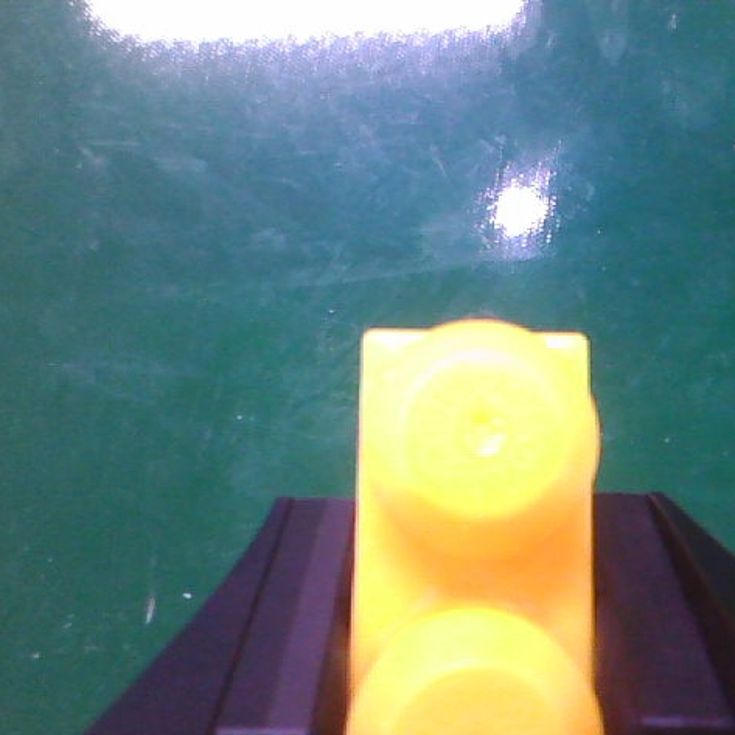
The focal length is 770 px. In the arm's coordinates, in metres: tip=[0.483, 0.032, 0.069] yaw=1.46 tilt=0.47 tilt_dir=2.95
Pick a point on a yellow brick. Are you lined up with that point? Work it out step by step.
Yellow brick: at (476, 513)
Spot straight below the gripper: (469, 541)
Gap right in the picture ≈ -0.002 m
Gap up in the picture ≈ 0.009 m
Picture right, in the arm's axes = (cos(yaw), sin(yaw)) = (cos(1.46), sin(1.46)) = (0.111, 0.994)
Picture up, in the arm's axes = (-sin(yaw), cos(yaw)) = (-0.994, 0.111)
Move = gap right × picture right + gap up × picture up = -0.002 × (0.111, 0.994) + 0.009 × (-0.994, 0.111) = (-0.009, -0.001) m
Target = tip + move = (0.483, 0.032) + (-0.009, -0.001) = (0.474, 0.031) m
Length of the move = √((-0.009)² + (-0.001)²) = 0.009 m
Lined up (within 0.02 m)? 0.009 < 0.02, so yes
